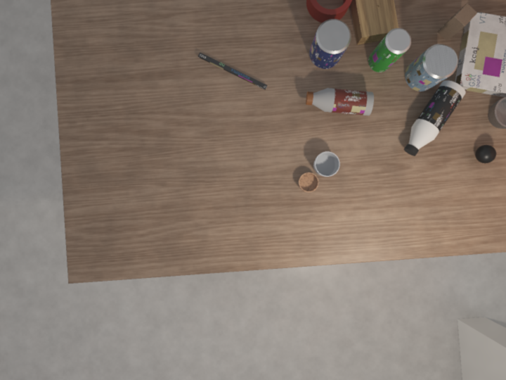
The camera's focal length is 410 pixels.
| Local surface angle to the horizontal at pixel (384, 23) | 0° |
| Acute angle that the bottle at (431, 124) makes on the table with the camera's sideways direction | 55° |
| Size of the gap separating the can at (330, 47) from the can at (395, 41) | 65 mm |
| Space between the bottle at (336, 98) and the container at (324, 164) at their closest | 93 mm |
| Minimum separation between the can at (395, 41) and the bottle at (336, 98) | 57 mm |
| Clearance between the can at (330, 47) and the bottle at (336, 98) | 52 mm |
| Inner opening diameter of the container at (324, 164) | 53 mm |
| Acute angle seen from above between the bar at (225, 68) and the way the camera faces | 64° |
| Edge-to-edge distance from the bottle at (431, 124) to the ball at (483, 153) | 98 mm |
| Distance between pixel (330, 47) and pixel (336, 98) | 113 mm |
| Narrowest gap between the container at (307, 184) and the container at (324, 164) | 7 mm |
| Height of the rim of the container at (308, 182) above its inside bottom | 15 mm |
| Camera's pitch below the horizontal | 89° |
